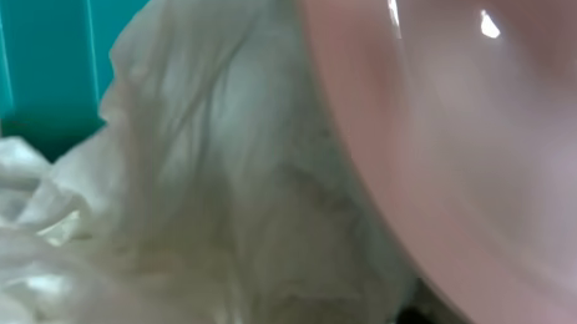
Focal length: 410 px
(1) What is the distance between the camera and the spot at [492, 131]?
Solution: Around 7.6 cm.
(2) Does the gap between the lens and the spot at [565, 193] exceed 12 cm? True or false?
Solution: False.
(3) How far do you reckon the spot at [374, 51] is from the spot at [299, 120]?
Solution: Around 2.1 cm.
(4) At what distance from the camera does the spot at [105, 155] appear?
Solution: Around 8.2 cm.
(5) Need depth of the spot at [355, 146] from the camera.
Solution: Around 6.6 cm.
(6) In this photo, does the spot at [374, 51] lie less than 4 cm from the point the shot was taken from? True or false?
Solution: False.
